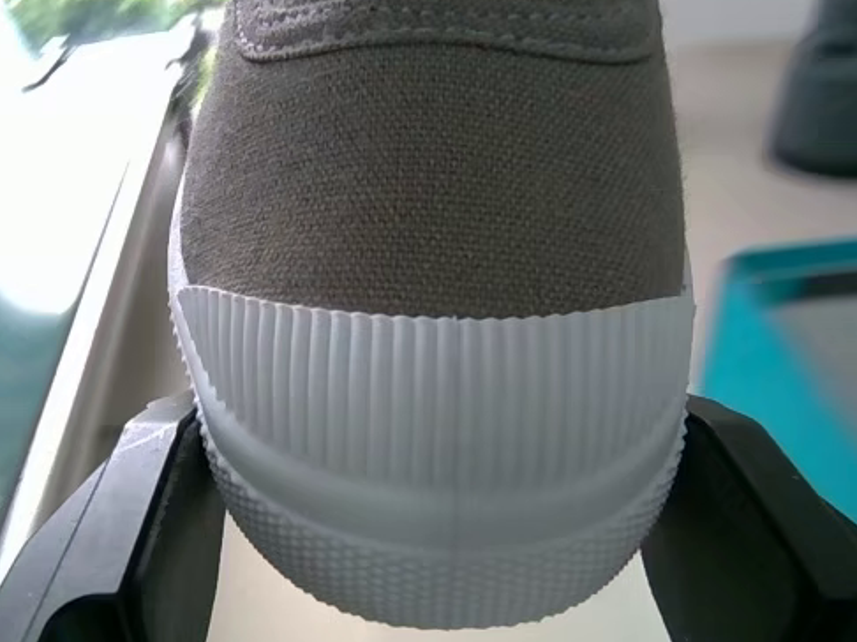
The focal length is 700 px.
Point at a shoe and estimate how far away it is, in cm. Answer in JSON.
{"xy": [431, 297], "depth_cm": 6.4}
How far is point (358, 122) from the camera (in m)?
0.064
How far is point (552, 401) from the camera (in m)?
0.063
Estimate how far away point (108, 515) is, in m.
0.069
